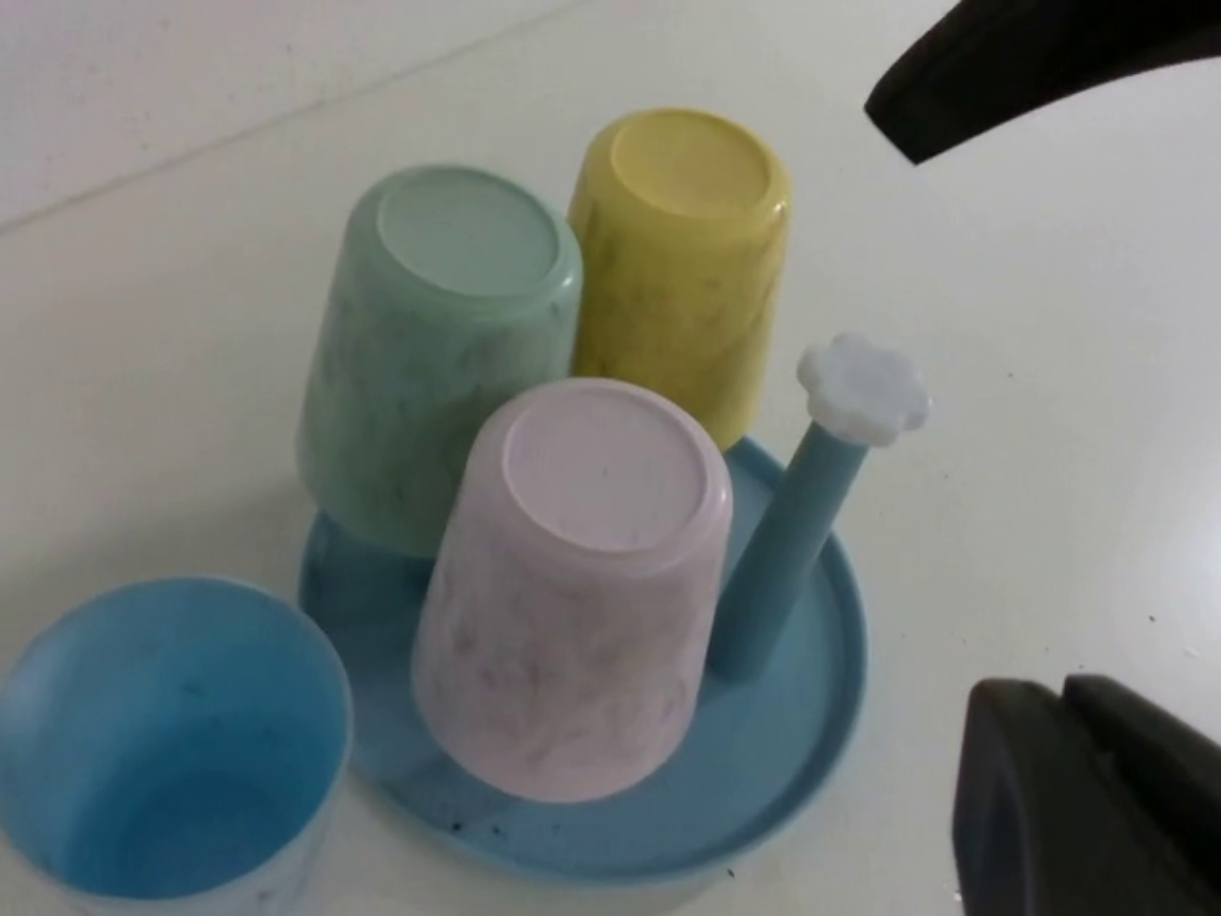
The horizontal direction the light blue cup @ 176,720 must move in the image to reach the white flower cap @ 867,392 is right.
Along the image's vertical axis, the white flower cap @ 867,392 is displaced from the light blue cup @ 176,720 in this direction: up.
